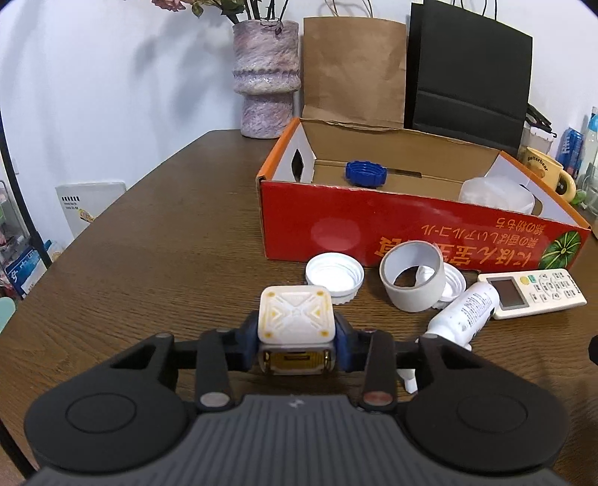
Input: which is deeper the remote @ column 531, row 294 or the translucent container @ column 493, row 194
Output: The translucent container
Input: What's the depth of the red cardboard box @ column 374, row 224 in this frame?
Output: 0.189 m
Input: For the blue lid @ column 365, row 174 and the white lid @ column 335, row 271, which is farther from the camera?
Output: The blue lid
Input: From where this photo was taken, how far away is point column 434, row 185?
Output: 0.358 m
